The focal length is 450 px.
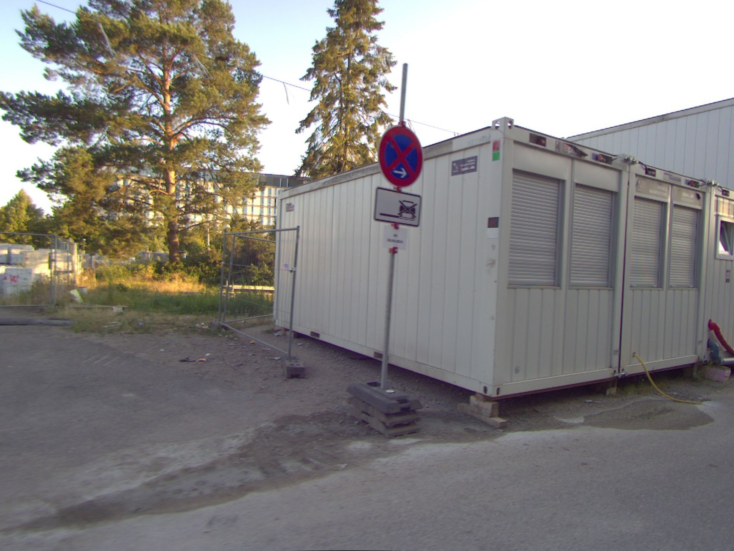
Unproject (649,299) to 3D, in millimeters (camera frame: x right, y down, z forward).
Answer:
(4048, 334, 6650)

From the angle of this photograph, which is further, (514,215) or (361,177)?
(514,215)

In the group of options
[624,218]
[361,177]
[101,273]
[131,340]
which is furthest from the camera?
[101,273]

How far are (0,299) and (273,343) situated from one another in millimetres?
9994

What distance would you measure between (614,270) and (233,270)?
2084 cm

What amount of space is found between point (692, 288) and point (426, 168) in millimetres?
5399

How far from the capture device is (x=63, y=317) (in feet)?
31.3

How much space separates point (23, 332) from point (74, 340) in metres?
1.22

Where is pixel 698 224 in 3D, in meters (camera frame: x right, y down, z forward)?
(5.24, -0.78, 7.37)

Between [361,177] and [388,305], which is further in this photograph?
[388,305]

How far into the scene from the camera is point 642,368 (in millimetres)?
6602

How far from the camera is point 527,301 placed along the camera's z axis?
5.11 meters

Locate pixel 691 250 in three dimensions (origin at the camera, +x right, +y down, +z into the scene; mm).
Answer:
(5180, -381, 7438)

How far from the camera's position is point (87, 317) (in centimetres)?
900

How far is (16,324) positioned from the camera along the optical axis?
828cm

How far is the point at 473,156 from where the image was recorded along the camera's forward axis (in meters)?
4.54

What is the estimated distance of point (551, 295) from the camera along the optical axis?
5367mm

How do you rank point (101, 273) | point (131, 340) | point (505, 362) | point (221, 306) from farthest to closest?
point (101, 273)
point (221, 306)
point (131, 340)
point (505, 362)

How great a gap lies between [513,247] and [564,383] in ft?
5.90

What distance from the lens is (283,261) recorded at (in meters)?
7.79

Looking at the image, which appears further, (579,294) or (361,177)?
(579,294)

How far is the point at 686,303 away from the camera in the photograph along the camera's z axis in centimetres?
732

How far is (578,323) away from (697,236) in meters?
3.34
